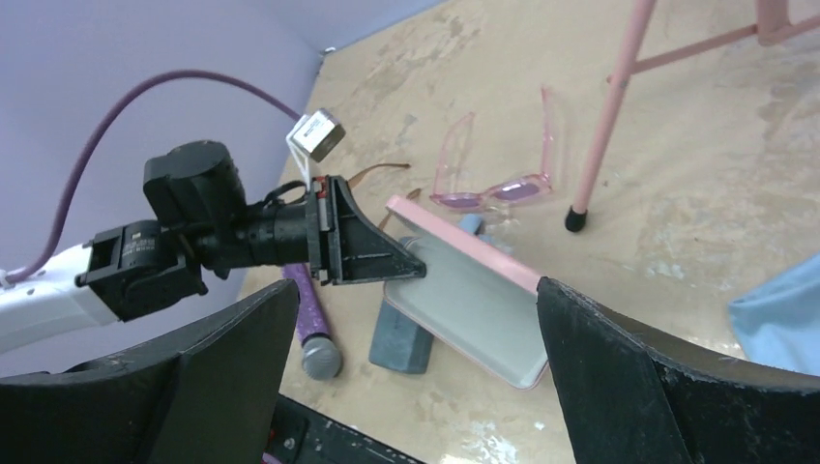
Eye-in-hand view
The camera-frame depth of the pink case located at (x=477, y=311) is 380 mm.
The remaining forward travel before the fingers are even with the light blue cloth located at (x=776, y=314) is 81 mm.
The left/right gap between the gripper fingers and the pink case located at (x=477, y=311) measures 56 mm to the right.
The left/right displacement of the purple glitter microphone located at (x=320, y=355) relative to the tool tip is 124 mm to the left.
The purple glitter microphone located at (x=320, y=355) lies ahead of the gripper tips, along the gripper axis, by 181 mm.
